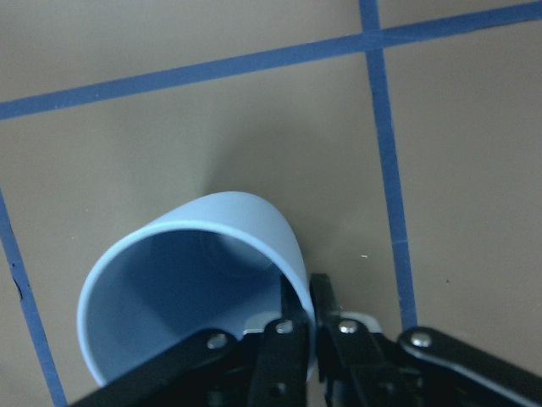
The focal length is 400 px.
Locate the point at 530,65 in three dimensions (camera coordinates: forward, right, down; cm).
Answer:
(22.0, 14.1, -7.6)

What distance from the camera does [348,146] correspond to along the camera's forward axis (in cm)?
23.3

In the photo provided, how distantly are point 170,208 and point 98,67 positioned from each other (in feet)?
0.300

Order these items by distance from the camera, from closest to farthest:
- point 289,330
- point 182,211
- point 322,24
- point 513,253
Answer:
point 289,330 < point 182,211 < point 322,24 < point 513,253

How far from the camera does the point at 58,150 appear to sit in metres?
0.240

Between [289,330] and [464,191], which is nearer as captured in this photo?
[289,330]

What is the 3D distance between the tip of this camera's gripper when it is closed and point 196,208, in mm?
64

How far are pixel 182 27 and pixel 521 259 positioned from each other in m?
0.243

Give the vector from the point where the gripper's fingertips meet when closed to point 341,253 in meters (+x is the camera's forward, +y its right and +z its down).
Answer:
(0.086, 0.028, -0.007)

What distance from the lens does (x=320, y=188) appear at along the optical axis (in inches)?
9.37

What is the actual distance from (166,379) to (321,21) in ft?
0.645

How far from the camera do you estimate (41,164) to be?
0.796ft

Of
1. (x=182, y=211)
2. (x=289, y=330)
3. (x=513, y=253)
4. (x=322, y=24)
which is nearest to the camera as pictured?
(x=289, y=330)

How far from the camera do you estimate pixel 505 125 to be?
22.7 cm

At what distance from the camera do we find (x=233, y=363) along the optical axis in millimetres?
90

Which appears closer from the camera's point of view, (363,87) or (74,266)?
(363,87)

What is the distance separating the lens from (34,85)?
23.4cm

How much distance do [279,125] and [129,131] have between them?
0.090 m

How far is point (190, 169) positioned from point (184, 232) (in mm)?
40

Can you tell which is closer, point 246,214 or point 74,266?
point 246,214

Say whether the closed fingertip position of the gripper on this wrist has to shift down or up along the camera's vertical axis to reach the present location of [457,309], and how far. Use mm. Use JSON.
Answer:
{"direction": "down", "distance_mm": 29}

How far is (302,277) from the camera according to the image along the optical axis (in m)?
0.144

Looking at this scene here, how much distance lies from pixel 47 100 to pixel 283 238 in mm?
169

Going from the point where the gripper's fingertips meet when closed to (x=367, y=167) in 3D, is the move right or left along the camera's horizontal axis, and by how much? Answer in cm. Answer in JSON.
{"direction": "right", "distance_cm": 4.1}

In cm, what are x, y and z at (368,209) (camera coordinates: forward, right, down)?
(23.9, 5.5, 0.5)

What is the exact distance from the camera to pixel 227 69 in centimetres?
22.7

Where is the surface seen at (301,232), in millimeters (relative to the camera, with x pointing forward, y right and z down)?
(243, 14, 19)
